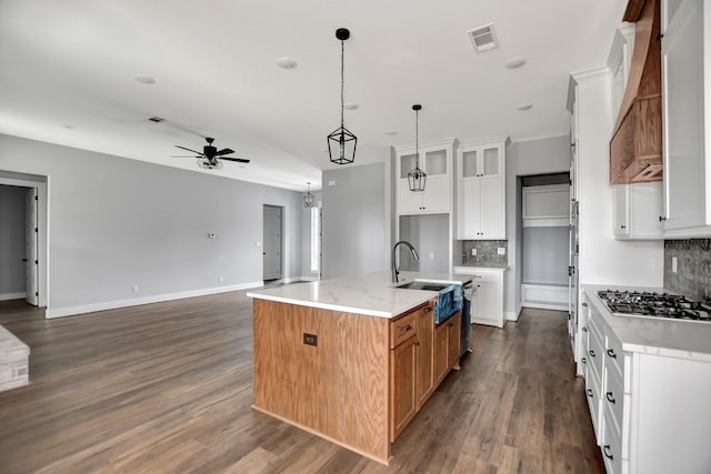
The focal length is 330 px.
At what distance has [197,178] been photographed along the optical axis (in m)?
7.48

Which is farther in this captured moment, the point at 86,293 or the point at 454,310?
the point at 86,293

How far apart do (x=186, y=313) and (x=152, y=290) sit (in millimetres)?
1479

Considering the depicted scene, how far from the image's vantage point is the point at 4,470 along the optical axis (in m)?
1.88

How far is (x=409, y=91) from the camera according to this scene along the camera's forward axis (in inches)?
138

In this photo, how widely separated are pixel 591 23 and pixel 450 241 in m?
3.15

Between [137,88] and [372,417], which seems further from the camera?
[137,88]

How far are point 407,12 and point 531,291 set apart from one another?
554 cm

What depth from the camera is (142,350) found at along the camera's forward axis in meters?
3.88

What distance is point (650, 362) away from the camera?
1305mm

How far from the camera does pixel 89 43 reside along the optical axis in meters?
2.63

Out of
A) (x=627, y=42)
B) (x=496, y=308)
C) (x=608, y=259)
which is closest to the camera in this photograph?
(x=627, y=42)

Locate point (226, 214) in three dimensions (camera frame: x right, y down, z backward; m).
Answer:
(-3.18, -0.55, -8.12)

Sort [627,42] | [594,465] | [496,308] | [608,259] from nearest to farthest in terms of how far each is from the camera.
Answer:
[594,465] < [627,42] < [608,259] < [496,308]

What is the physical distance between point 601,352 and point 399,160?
426cm

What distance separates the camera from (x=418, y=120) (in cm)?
432

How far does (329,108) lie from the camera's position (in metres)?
3.96

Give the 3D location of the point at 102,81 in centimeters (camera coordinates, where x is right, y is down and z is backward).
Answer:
(-250, -154, -327)

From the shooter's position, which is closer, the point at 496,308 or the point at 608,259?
the point at 608,259

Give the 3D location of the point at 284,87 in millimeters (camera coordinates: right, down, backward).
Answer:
(-725, -1542, -3404)

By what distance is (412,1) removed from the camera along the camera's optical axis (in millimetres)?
2176

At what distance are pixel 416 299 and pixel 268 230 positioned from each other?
8.35 metres

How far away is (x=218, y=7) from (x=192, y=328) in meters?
4.16
